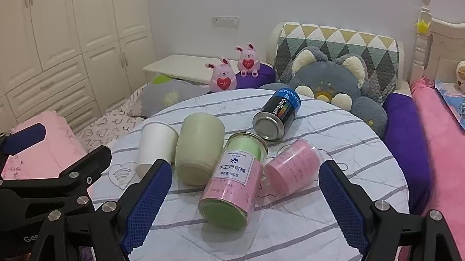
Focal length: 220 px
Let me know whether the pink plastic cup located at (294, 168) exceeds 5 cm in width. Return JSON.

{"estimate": true}

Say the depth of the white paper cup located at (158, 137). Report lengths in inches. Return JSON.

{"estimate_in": 13.1}

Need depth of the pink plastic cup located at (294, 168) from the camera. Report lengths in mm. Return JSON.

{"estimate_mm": 267}

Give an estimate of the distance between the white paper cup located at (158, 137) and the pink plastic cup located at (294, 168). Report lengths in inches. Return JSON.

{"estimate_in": 8.6}

